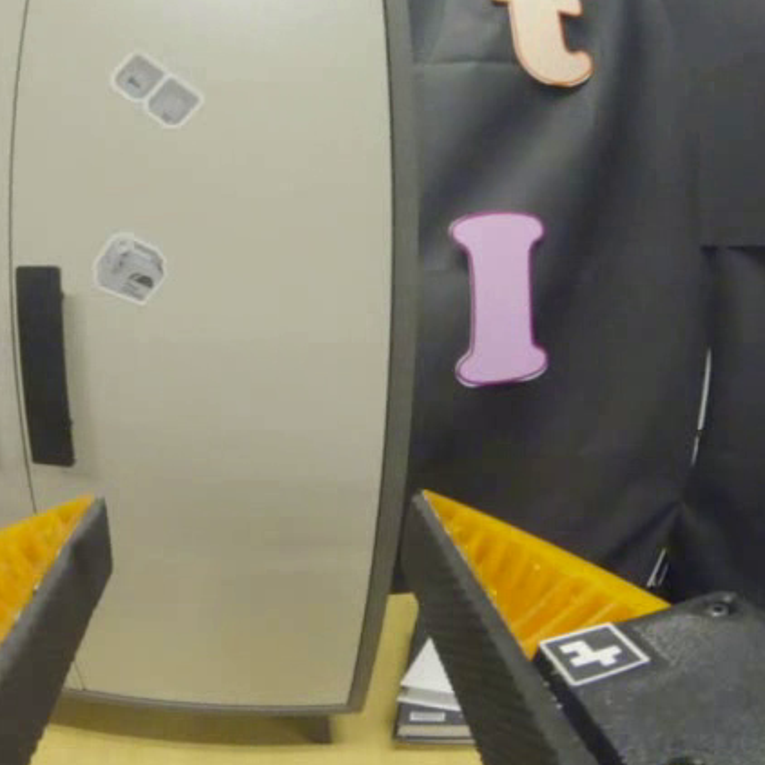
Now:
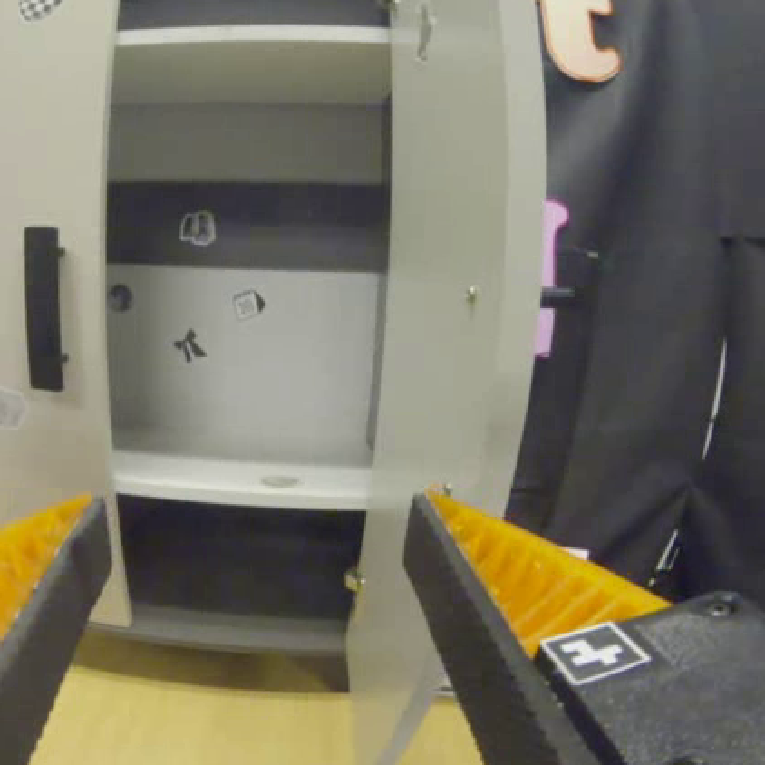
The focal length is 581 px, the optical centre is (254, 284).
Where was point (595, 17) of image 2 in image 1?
[565, 18]
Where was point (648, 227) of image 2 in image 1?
[624, 237]
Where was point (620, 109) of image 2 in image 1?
[594, 115]
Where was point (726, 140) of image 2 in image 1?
[703, 143]
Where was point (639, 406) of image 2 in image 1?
[621, 425]
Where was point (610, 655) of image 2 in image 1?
on the gripper
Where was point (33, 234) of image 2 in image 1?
out of view
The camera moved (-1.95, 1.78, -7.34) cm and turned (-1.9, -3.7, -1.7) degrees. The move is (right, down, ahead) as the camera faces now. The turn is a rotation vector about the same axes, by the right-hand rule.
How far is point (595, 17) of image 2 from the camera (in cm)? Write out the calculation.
In image 1: (565, 18)
Lens distortion: too large to triangulate
Depth ~ 89.8 cm
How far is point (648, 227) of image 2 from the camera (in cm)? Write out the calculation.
In image 1: (624, 237)
Lens distortion: too large to triangulate
Depth ~ 92.4 cm
